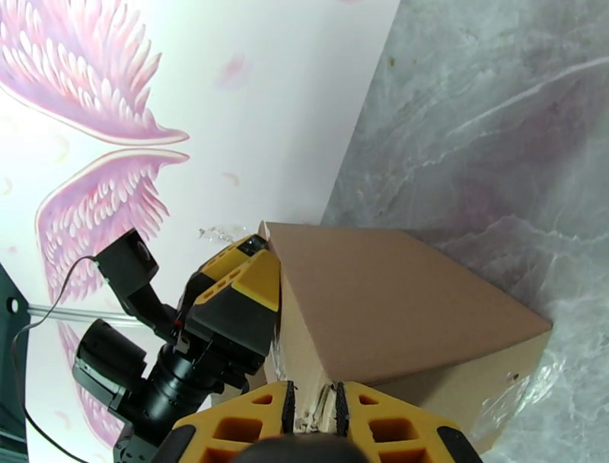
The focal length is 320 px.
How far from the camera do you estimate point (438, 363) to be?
122mm

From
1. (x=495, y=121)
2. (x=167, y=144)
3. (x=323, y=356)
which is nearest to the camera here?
(x=323, y=356)

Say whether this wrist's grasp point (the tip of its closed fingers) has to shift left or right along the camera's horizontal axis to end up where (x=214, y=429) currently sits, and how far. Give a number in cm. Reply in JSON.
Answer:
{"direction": "left", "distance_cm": 2.5}

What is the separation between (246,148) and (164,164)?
0.145 metres

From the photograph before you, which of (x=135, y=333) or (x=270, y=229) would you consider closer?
(x=270, y=229)

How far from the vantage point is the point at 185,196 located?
0.555 meters

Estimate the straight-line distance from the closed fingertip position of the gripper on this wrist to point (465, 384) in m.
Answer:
0.091

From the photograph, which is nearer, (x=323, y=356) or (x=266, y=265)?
(x=323, y=356)

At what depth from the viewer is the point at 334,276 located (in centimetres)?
20.7

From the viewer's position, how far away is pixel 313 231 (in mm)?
297

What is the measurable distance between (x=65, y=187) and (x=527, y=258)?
0.710 meters

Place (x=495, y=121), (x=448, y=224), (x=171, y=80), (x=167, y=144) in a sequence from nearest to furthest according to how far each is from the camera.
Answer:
1. (x=495, y=121)
2. (x=448, y=224)
3. (x=171, y=80)
4. (x=167, y=144)

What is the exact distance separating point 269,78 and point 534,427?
498 millimetres

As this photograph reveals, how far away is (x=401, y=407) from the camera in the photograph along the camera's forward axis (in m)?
0.071

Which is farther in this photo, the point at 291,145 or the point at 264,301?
the point at 291,145

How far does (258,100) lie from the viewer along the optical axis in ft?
1.438

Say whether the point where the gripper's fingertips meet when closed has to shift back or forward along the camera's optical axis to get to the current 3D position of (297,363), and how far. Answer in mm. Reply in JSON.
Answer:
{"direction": "forward", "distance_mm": 68}

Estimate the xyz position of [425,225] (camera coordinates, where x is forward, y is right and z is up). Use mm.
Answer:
(319, 116, 8)

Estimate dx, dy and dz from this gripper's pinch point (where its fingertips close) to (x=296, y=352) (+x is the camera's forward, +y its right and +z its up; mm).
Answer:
(70, -11, -13)

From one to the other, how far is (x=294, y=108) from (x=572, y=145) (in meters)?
0.391

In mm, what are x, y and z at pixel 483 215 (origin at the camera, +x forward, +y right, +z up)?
(238, 140, 15)

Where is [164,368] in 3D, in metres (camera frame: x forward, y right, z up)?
(0.225, -0.124, -0.111)

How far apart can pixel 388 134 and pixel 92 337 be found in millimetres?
404

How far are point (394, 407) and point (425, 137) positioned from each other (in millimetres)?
303

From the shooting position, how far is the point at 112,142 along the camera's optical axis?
43.6cm

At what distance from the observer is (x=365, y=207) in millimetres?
465

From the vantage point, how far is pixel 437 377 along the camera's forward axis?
12.3 centimetres
